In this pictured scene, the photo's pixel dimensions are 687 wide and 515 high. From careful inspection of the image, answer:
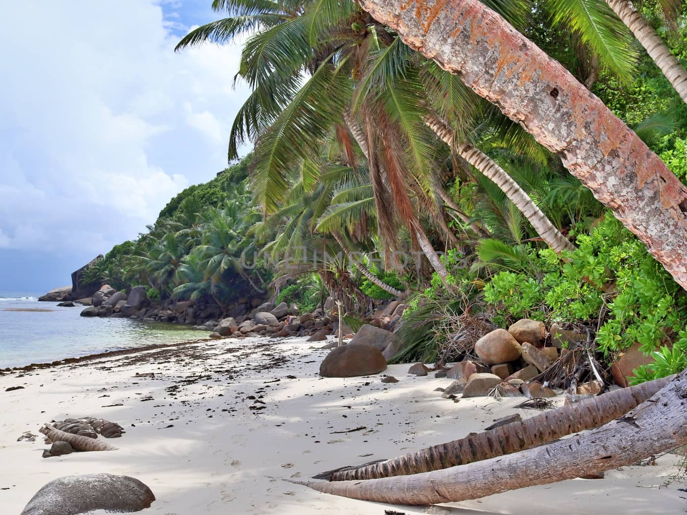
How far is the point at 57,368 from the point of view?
1358 cm

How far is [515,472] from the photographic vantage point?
2.74m

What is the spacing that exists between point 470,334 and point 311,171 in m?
5.72

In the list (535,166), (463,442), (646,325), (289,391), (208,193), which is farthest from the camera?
(208,193)

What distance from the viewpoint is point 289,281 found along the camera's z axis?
34.1 meters

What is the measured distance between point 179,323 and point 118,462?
124 feet

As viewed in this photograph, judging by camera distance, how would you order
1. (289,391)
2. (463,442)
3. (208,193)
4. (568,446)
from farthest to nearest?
(208,193) > (289,391) > (463,442) > (568,446)

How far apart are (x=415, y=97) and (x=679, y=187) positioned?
764 centimetres

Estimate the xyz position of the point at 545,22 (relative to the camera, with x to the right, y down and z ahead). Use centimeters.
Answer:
(432, -504, 1079)

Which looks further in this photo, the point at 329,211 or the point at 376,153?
the point at 329,211

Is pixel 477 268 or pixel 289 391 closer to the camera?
pixel 289 391

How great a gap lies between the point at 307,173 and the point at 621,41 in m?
6.98

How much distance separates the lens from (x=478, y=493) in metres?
2.82

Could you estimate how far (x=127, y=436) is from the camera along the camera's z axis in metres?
5.34

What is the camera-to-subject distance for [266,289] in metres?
38.3

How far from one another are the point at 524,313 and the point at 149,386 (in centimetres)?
662

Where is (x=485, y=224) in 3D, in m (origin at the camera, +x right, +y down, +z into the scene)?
(3.50, -0.83, 12.45)

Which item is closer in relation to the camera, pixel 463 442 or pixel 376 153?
pixel 463 442

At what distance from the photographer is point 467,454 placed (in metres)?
3.22

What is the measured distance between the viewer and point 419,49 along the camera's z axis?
2328 mm

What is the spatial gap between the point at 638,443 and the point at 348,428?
3.20m

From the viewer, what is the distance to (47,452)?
4.64m

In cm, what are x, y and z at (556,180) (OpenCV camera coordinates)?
(434, -157, 1029)
